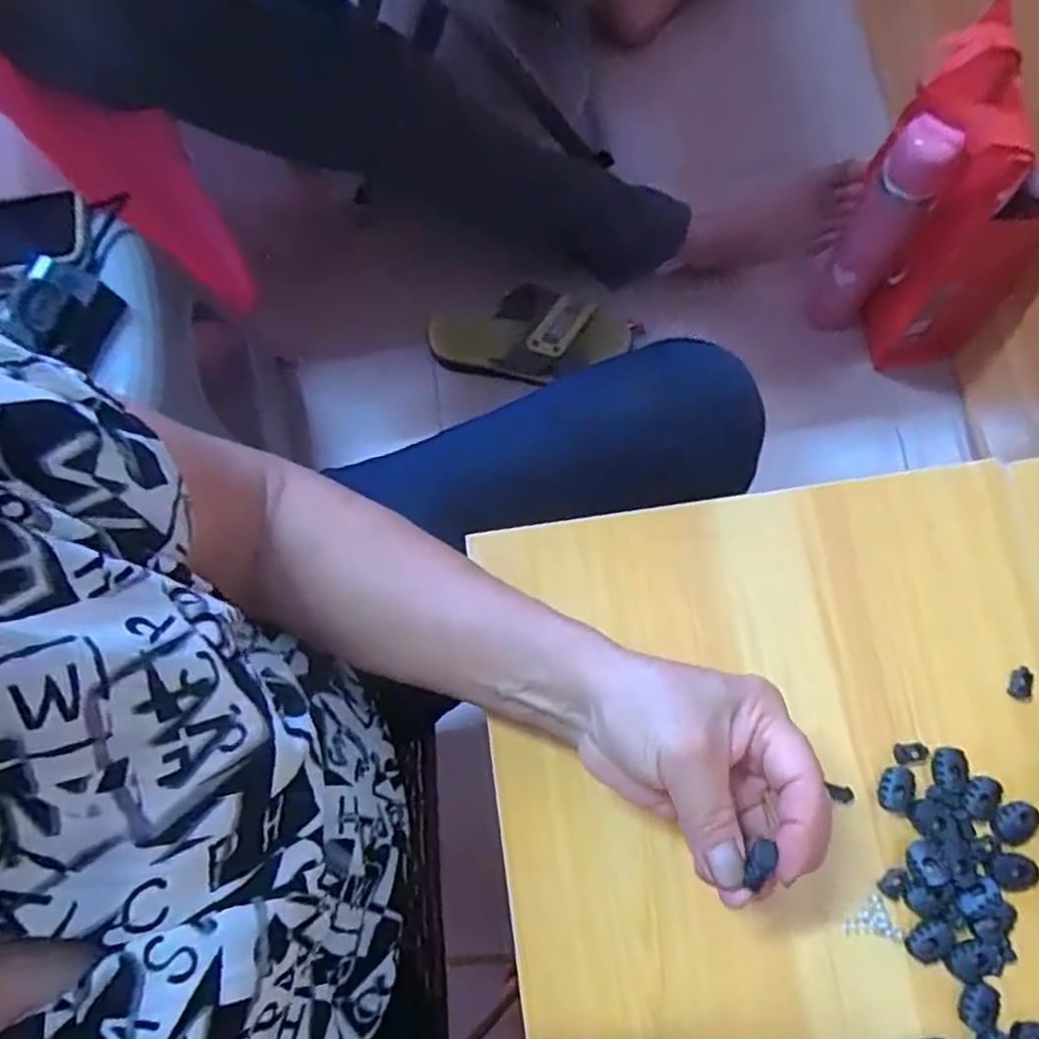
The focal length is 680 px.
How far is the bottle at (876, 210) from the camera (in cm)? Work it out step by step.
Edges: (941, 120), (822, 330)
True size: about 27.7 cm
Size in pixels = sqrt((941 - 822)^2 + (330 - 120)^2) = 241 px
Distance from the camera = focal length * true size / size in pixels = 680 * 27.7 / 241 = 78.2 cm
